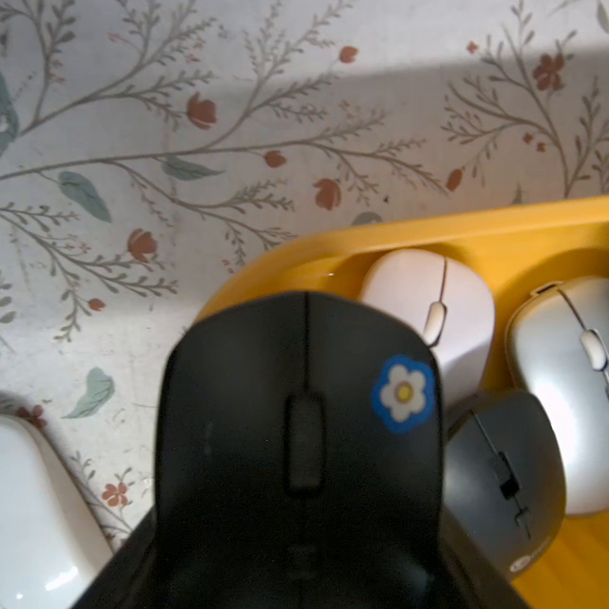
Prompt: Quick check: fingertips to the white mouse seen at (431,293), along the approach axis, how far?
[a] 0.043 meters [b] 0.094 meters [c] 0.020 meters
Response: a

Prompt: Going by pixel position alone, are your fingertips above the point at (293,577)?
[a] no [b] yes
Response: b

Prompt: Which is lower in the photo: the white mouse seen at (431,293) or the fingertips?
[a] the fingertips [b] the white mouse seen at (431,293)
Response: a

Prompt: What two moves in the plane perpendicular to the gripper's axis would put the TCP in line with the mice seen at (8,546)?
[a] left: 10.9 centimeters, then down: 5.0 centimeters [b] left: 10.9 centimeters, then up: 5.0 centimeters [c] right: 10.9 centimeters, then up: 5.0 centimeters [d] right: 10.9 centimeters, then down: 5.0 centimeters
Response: a

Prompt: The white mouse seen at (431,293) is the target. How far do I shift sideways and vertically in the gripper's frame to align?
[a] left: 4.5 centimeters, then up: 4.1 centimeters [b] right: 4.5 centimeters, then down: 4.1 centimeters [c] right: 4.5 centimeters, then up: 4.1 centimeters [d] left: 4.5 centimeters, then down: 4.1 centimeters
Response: c

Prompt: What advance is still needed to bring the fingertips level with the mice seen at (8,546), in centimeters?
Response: 2.2 centimeters

